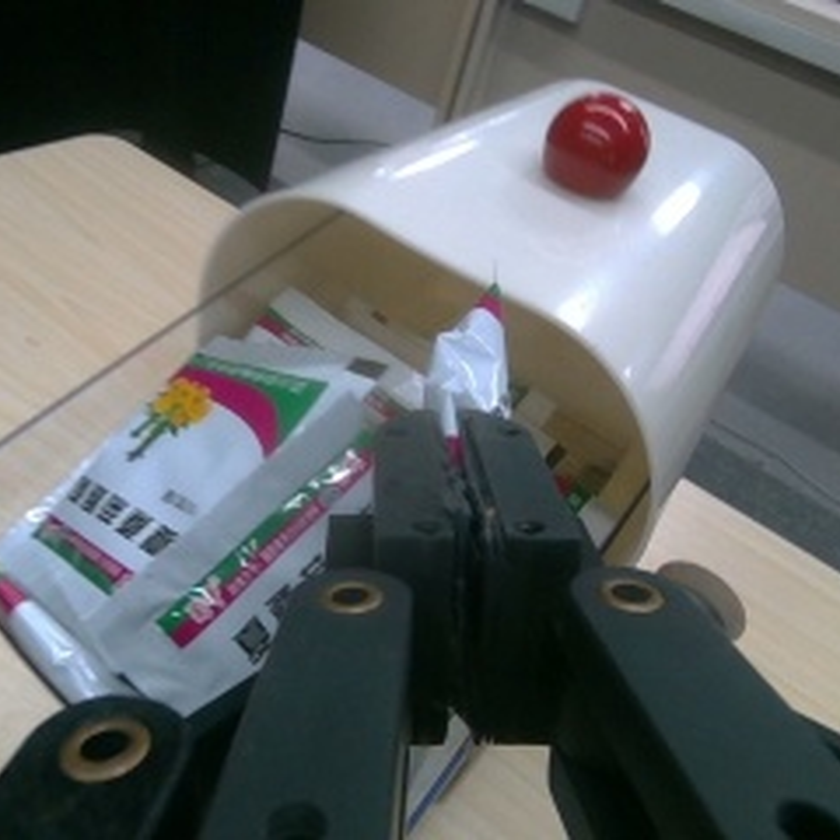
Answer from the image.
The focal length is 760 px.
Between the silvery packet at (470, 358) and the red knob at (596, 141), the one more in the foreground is the silvery packet.
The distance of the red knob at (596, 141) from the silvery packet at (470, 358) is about 8 centimeters.
